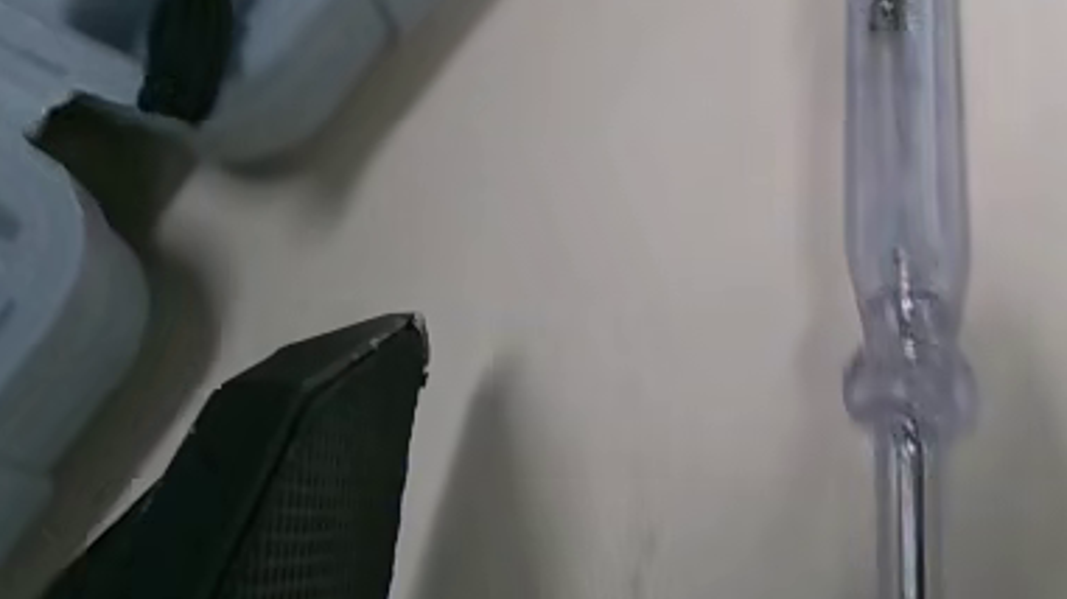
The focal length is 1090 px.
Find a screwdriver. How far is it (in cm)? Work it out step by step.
Position in the image: (908, 382)
Endpoints: (847, 390), (973, 390)
Size in pixels = 973 - 847 = 126 px
True size ≈ 1.2 cm
Depth = focal length · true size / size in pixels = 1090 · 1.2 / 126 = 10.4 cm
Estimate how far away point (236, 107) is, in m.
0.112
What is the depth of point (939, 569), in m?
0.100
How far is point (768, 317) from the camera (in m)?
0.112
